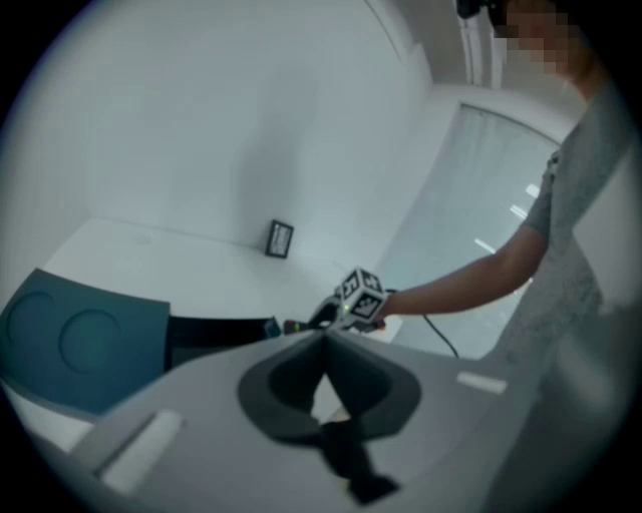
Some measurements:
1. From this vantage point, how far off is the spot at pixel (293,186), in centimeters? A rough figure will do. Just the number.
59
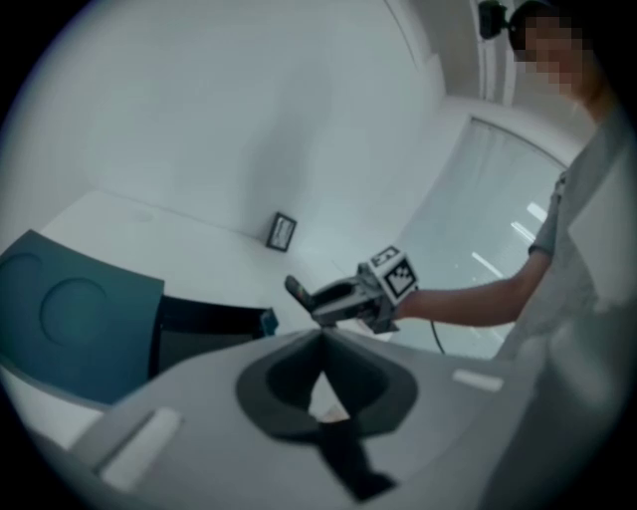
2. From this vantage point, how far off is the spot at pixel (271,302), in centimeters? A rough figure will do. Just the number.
35
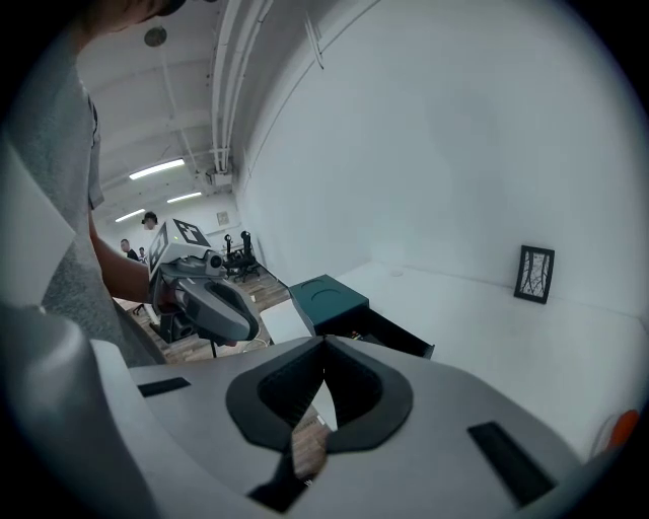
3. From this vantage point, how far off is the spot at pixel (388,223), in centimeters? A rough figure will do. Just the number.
67
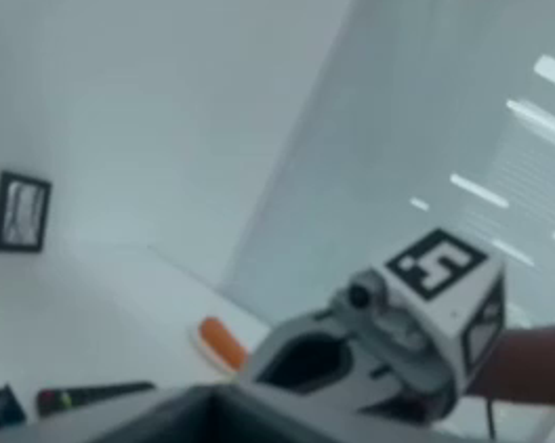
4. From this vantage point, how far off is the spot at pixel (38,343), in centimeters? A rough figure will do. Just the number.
32
